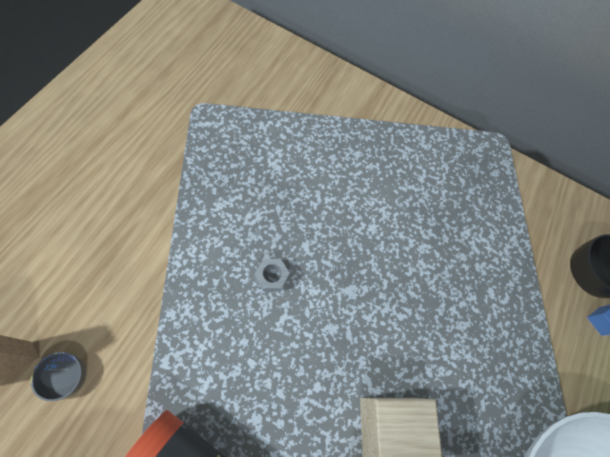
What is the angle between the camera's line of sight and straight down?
About 23°
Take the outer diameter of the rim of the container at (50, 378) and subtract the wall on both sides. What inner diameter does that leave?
About 0.031 m
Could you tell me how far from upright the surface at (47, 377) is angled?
About 90°
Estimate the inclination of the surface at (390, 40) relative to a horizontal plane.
About 90°
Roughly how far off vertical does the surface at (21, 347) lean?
About 0°
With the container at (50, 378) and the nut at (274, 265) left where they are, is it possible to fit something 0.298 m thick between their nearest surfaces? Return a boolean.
False
